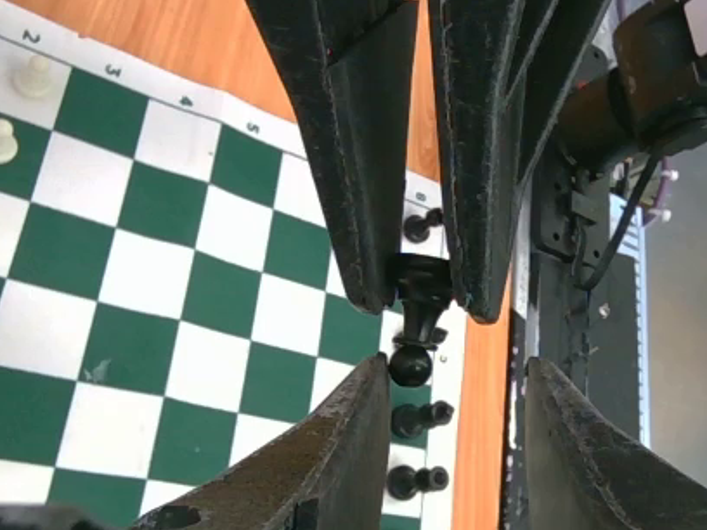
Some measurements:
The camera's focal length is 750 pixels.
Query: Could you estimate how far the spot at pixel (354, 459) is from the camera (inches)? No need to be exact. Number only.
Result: 4
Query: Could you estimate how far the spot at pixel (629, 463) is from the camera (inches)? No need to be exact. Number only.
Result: 3
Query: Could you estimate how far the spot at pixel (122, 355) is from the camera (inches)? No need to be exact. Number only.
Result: 14
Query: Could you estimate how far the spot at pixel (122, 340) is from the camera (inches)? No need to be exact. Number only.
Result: 14
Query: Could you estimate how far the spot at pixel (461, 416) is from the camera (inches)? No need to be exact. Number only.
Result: 17
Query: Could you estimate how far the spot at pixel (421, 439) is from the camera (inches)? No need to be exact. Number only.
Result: 17
